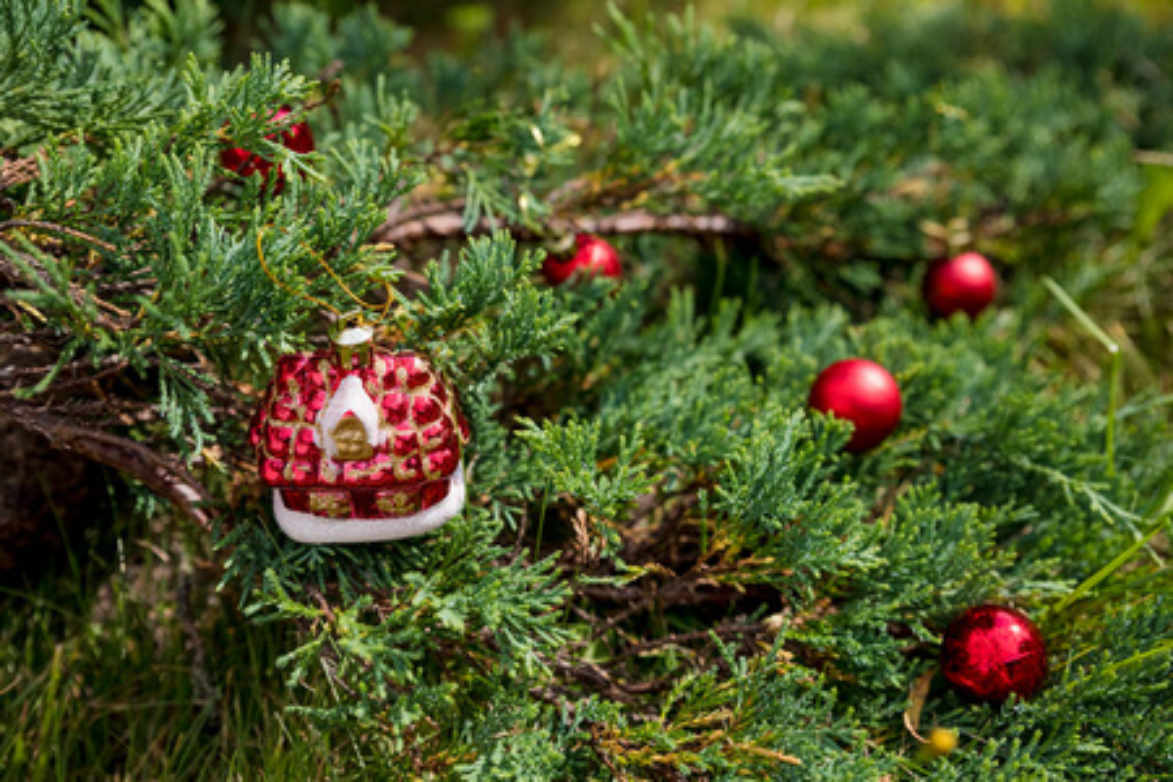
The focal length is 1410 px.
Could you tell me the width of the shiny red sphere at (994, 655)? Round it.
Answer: Best guess: 4 centimetres.
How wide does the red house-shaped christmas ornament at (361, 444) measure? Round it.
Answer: I'd estimate 8 centimetres.
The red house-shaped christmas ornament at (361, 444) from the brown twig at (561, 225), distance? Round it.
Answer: Around 18 centimetres, point to point.
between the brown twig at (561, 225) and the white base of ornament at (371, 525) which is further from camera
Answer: The brown twig is deeper.
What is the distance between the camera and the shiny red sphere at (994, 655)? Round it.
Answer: 53 centimetres from the camera.
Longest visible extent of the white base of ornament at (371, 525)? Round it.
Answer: I'd say 6 centimetres.
